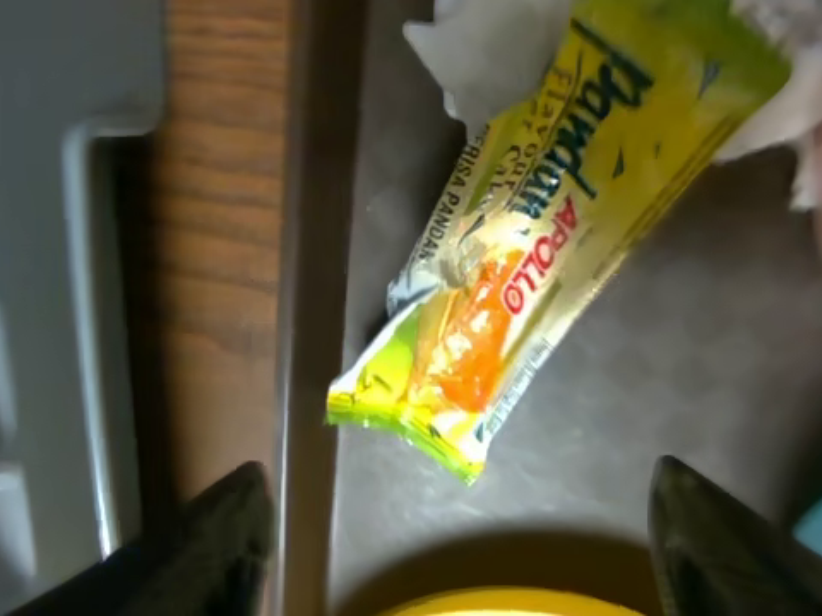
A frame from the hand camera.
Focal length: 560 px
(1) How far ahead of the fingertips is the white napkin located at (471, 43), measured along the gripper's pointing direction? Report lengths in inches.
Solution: 2.3 in
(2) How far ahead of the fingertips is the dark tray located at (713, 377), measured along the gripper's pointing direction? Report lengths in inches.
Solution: 2.3 in
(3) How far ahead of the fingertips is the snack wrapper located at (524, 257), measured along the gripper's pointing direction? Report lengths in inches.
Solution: 1.8 in
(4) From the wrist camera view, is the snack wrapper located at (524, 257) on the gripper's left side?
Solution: no
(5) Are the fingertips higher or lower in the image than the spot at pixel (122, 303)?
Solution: lower
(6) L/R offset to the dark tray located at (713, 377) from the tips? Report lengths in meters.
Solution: right by 0.072 m
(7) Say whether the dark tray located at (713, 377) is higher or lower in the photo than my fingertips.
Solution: higher
